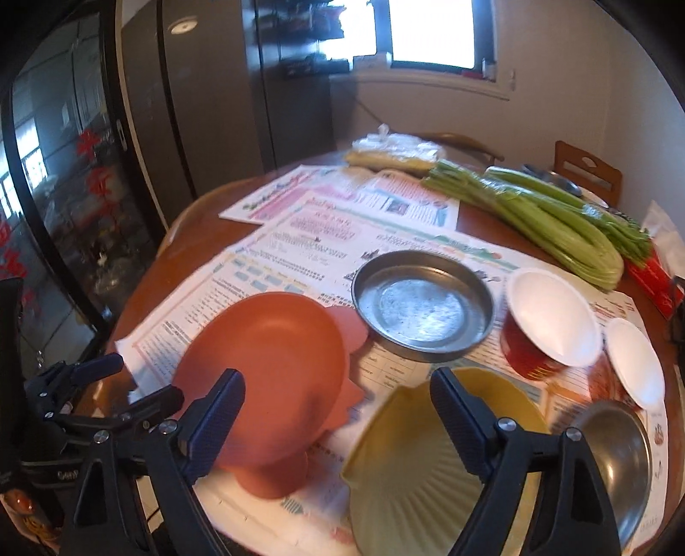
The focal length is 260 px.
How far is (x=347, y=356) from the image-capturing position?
0.185 m

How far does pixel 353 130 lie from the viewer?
4.034 feet

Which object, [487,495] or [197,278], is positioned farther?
[197,278]

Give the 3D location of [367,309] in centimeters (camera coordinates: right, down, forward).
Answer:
(2.6, 0.9, 24.6)

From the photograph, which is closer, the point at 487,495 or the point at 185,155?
the point at 487,495

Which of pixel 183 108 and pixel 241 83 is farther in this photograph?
pixel 183 108

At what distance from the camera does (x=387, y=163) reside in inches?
19.13

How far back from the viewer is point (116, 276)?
3.291 ft

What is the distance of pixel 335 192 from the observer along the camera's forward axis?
0.431 m

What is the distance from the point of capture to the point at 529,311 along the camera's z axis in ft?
0.710

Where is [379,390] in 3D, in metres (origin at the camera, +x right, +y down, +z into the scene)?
(0.030, 0.070, 0.191)

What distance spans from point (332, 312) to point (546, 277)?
206 millimetres

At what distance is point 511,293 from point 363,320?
12.3 centimetres

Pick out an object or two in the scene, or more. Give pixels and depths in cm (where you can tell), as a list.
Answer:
- steel bowl [621,462]
- smaller white-inside bowl [634,364]
- orange plate [274,364]: 20.4 cm
- round metal dish [422,300]: 25.4 cm
- pale yellow-green ribbed plate [420,475]: 13.8 cm

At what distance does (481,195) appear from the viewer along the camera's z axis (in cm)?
37.3

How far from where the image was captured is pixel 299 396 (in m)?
0.183

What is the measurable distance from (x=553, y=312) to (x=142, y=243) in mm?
2013

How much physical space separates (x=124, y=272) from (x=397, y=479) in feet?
4.992
